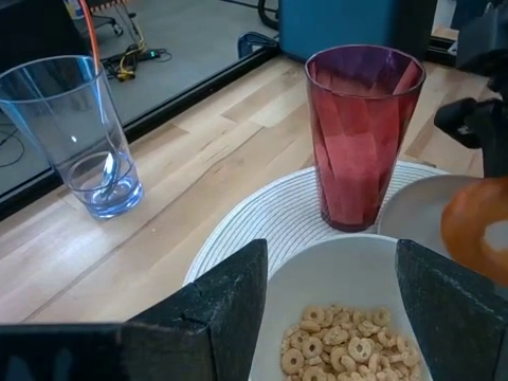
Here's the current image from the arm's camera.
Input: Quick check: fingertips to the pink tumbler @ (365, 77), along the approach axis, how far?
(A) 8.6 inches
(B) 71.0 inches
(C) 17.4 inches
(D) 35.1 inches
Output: A
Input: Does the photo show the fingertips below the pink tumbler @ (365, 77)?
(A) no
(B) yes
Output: B
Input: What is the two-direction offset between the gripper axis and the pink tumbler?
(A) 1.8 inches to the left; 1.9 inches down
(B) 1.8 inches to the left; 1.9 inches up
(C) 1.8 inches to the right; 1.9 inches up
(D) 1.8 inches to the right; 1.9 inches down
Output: C
